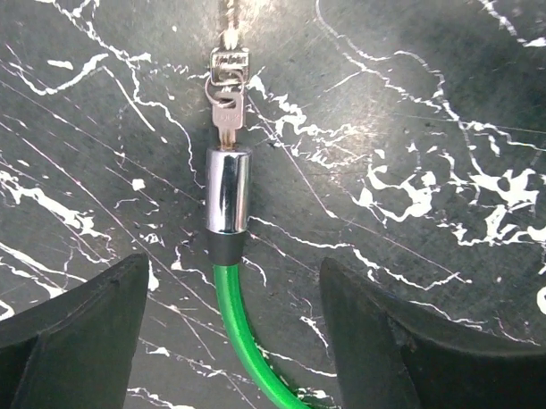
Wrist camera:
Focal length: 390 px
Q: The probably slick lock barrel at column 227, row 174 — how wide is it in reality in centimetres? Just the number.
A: 2
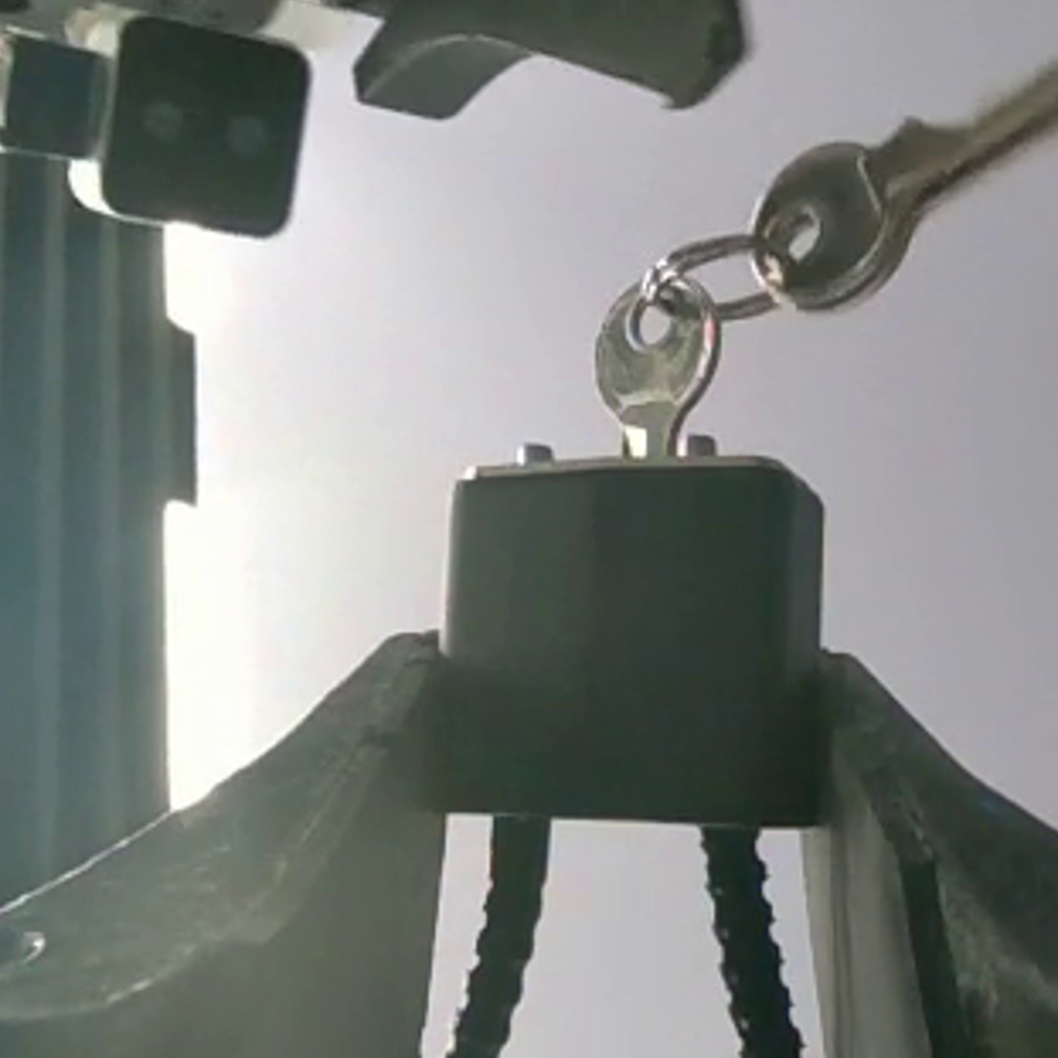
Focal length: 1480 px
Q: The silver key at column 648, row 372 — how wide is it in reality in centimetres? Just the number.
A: 1
